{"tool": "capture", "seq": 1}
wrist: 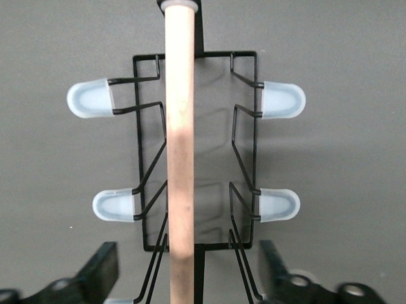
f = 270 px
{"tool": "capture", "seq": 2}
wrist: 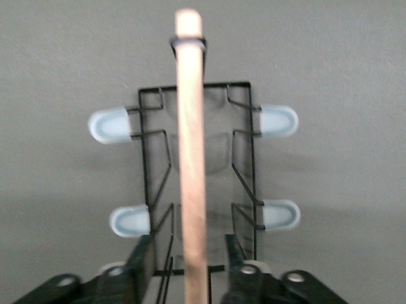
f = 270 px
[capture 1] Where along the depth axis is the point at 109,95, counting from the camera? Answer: 0.144 m
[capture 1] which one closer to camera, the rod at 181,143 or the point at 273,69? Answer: The rod at 181,143
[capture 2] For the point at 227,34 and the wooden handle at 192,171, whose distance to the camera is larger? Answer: The point at 227,34
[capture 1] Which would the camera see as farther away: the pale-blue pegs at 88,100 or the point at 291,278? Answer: The pale-blue pegs at 88,100
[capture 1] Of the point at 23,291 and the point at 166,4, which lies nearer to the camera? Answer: The point at 166,4
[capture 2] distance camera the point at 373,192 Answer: 0.336 m
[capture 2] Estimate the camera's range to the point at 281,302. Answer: 0.102 m
